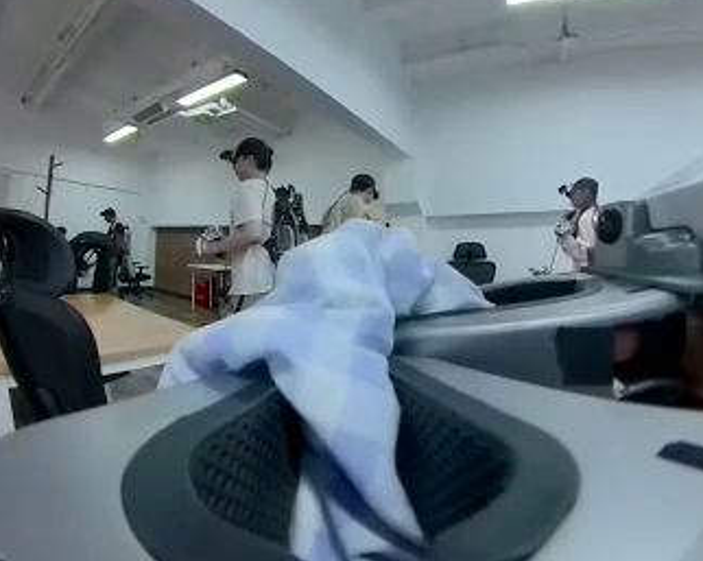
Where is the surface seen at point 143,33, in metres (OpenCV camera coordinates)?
(-2.315, -2.577, 2.552)

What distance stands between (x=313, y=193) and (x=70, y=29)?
3.563m

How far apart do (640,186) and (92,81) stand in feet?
22.590

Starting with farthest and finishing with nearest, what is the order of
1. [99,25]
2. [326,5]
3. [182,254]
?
1. [182,254]
2. [99,25]
3. [326,5]

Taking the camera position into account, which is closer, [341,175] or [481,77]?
[481,77]

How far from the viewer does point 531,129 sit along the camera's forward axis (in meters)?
2.882

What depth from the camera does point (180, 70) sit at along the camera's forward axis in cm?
334.1

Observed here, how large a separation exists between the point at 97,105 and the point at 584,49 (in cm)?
673.4

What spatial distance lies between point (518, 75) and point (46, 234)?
3901mm

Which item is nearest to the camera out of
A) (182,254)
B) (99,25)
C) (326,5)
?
(326,5)

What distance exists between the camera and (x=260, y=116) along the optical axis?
3.814 meters

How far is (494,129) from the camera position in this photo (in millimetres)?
3033

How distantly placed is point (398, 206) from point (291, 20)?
226.9cm

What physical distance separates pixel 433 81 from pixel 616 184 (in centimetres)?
223.6

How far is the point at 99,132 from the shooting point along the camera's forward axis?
4351 millimetres

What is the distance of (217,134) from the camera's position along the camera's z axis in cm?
470.6

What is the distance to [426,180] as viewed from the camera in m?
3.406

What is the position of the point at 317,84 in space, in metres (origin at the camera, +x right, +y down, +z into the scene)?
(-0.210, -1.207, 1.785)

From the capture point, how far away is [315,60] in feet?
5.720

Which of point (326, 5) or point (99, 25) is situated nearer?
point (326, 5)

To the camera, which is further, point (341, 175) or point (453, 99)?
point (341, 175)

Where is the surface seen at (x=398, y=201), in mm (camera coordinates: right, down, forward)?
(512, -838, 3456)

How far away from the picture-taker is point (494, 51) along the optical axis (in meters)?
2.572
